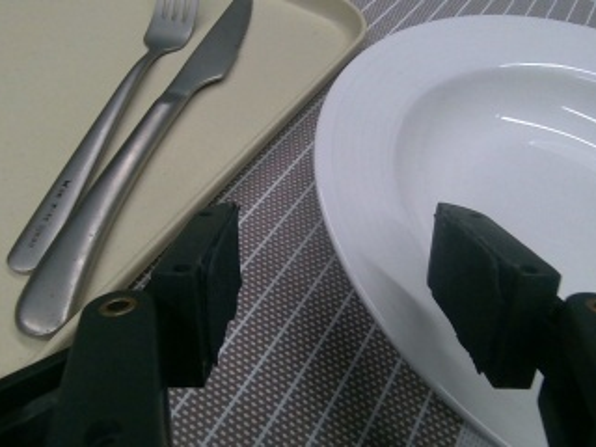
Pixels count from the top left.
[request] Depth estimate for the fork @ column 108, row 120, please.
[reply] Approximately 17.8 cm.
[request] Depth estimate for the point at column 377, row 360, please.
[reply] Approximately 13.3 cm.
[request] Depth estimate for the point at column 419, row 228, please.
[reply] Approximately 15.4 cm.
